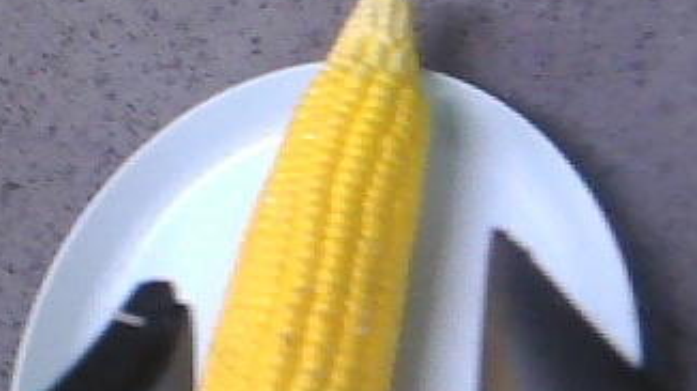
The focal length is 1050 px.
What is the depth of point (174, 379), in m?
0.101
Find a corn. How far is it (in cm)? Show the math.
Position in the image: (306, 342)
Endpoints: (233, 279), (403, 310)
Apparent size = sqrt((403 - 233)**2 + (310 - 279)**2) = 173 px
Real size ~ 4.4 cm
Depth = focal length * real size / apparent size = 1050 * 4.4 / 173 = 26.7 cm
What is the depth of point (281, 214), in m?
0.270
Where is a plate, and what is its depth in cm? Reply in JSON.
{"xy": [167, 221], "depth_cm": 33.8}
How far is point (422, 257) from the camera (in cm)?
30.4
